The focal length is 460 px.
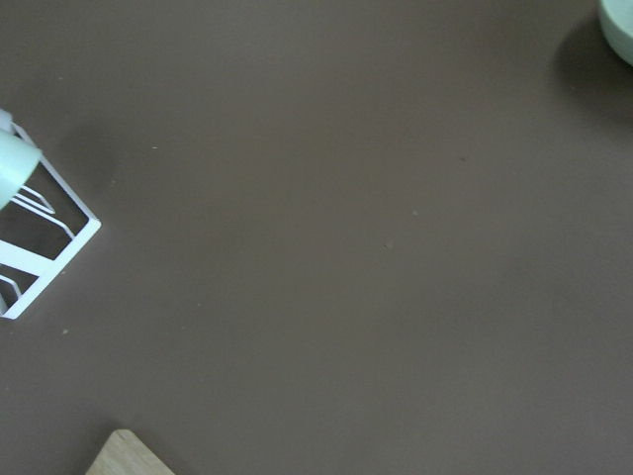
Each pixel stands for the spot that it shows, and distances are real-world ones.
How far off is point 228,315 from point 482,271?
0.210 metres

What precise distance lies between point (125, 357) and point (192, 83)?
298mm

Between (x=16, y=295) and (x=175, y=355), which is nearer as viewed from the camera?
(x=175, y=355)

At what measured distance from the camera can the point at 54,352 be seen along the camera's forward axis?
17.27 inches

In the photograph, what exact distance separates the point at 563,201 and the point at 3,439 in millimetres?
527

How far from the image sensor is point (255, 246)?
0.409 meters

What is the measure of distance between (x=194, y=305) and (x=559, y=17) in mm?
405

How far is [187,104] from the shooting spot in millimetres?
500

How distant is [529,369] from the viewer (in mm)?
308

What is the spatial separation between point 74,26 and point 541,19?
58.4 cm

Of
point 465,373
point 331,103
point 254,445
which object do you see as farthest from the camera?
point 331,103

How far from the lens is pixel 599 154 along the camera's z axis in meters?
0.342

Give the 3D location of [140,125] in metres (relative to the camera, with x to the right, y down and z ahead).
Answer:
(-0.198, -0.124, 0.512)

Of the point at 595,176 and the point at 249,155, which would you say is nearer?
the point at 595,176

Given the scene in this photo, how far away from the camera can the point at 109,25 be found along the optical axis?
0.599m

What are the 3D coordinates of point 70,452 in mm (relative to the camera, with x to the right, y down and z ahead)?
(-214, 188, 395)

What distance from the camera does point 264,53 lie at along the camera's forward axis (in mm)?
490

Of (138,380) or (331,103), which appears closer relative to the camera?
(138,380)

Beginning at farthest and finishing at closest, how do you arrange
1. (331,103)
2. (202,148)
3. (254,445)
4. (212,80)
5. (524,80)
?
(212,80), (202,148), (331,103), (524,80), (254,445)

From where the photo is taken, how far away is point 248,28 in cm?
51.1

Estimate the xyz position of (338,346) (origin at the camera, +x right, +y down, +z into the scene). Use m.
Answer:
(0.016, 0.086, 0.354)

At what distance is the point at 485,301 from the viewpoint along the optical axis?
332mm

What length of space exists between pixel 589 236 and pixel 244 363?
278mm
